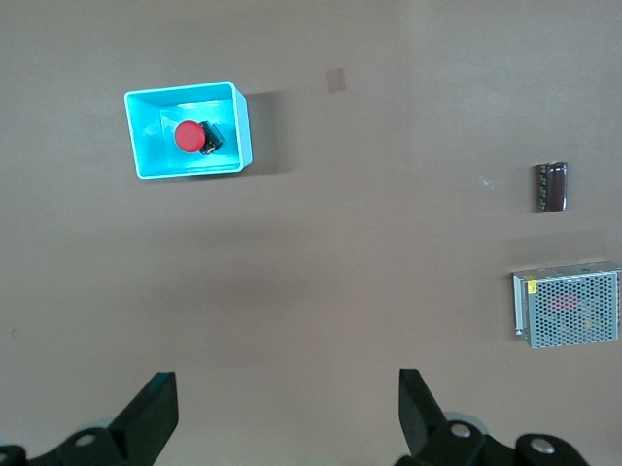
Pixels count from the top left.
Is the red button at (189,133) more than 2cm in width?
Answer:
Yes
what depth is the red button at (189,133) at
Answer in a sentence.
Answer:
That's 45.7cm.
